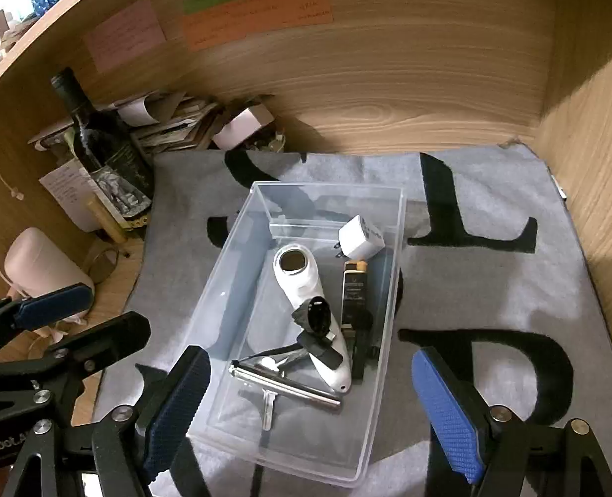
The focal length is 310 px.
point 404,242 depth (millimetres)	333
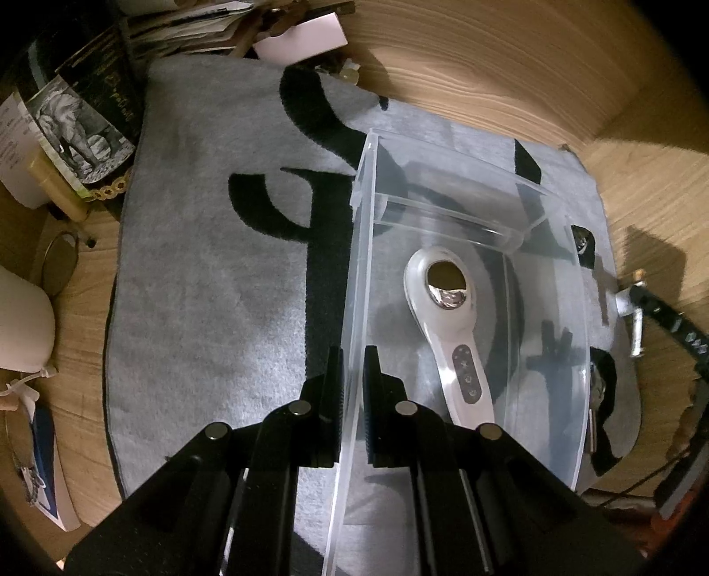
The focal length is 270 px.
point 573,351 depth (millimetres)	136
